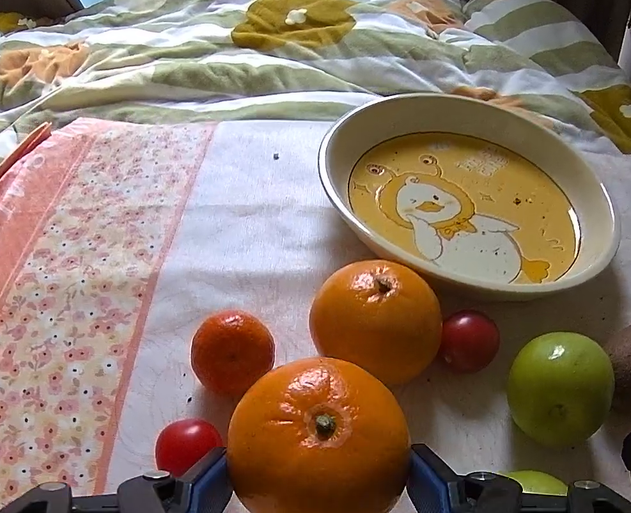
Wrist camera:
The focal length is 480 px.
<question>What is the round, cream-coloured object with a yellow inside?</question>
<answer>A bowl</answer>
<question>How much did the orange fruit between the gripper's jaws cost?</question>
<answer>Can't tell from the photo</answer>
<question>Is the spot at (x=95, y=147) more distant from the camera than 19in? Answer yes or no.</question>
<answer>No</answer>
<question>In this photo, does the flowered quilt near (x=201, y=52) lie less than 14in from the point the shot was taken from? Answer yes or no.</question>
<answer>No</answer>
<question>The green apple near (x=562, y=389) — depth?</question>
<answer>7.0in</answer>
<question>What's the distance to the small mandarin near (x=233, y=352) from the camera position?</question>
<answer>8.1in</answer>
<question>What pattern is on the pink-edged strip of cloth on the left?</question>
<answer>It has a pattern of small pink and white flowers.</answer>
